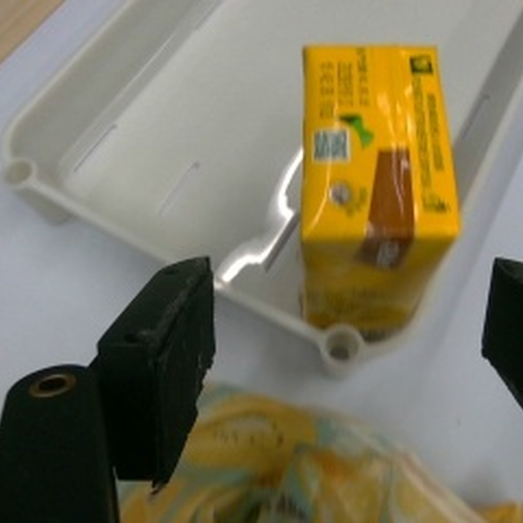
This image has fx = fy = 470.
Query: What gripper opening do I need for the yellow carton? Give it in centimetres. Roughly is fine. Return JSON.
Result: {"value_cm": 4}
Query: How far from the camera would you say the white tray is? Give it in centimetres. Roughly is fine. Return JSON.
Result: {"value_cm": 26}
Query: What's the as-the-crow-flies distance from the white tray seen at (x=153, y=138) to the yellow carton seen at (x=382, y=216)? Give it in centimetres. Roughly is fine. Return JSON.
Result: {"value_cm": 18}
